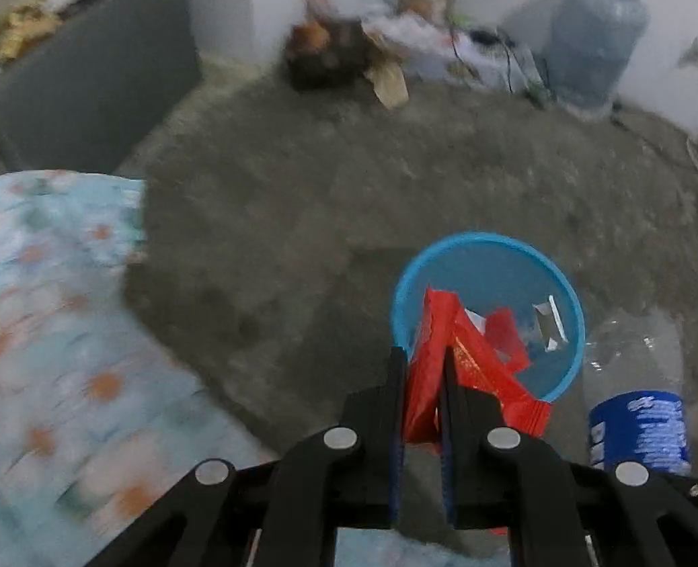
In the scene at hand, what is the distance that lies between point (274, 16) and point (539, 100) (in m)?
0.776

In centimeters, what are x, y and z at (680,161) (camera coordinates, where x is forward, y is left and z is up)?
(90.2, -97.6, 36.3)

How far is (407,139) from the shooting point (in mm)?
928

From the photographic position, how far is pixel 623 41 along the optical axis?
2.529ft

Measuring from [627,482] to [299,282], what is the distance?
0.736 meters

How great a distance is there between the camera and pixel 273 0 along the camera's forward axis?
2.981 feet

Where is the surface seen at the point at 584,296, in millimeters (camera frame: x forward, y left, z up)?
(708, -453, -30)

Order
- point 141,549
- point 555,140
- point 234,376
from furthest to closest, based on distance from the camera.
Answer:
point 555,140
point 234,376
point 141,549

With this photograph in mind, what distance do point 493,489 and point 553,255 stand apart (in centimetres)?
79.3

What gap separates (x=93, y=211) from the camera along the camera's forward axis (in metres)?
0.365

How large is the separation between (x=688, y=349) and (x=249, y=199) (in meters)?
0.997

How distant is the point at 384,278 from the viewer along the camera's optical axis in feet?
2.544

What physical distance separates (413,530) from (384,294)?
1.376 ft

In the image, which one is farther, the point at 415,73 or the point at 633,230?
the point at 415,73

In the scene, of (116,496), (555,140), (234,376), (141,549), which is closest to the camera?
(141,549)

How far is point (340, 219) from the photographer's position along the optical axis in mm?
838

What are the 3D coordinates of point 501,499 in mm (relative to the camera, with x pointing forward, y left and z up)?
(65, -26, -41)

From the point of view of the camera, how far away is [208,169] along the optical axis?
90.3cm

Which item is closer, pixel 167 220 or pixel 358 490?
pixel 358 490

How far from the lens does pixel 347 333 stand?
2.396 feet

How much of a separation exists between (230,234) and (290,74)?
20.78 inches

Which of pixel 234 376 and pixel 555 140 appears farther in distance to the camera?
pixel 555 140

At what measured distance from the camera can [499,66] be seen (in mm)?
937
